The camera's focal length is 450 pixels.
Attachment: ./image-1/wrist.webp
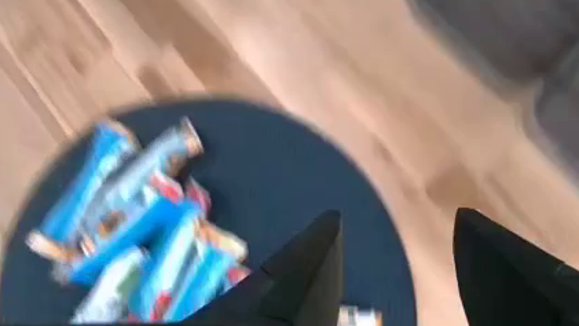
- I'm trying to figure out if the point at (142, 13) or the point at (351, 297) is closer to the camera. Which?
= point at (351, 297)
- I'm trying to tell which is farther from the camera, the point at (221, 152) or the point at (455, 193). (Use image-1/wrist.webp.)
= point at (221, 152)
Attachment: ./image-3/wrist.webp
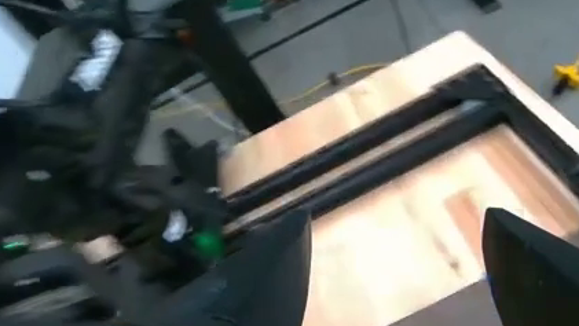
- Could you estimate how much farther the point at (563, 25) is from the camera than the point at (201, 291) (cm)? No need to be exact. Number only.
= 160
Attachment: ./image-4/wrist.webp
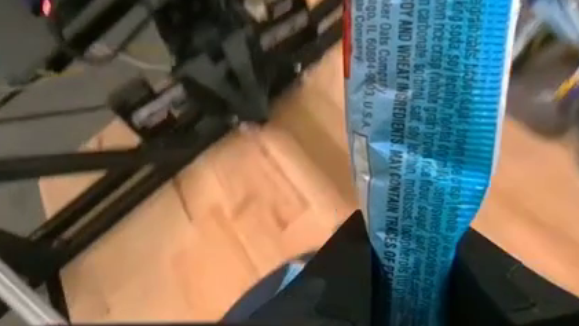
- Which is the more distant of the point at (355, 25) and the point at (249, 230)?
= point at (249, 230)
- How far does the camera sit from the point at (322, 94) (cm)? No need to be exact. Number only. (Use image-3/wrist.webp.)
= 215
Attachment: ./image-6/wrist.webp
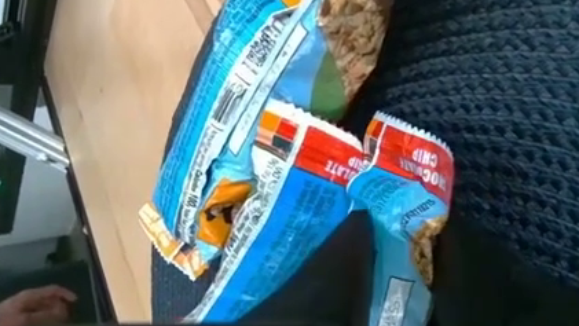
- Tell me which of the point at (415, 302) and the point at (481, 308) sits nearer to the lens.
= point at (481, 308)
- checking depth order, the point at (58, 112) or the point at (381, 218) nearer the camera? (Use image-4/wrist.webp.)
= point at (381, 218)
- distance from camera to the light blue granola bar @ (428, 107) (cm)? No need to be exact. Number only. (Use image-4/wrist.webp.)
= 7
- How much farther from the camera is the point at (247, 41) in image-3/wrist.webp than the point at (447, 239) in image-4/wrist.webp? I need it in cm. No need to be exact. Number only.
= 289
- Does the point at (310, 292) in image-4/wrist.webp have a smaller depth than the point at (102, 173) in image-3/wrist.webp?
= Yes
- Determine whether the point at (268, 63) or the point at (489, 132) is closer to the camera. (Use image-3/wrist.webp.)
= point at (489, 132)
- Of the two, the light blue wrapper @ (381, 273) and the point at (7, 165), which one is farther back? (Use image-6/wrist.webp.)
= point at (7, 165)
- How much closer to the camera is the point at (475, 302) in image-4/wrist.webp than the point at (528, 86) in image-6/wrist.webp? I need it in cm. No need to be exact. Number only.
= 3
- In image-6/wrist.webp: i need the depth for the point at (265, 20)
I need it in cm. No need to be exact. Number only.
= 13
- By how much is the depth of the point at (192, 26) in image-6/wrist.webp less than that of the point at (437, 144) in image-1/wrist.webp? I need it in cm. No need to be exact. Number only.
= 14
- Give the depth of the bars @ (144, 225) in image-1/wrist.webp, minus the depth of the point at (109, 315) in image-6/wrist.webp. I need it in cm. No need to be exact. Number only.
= 6
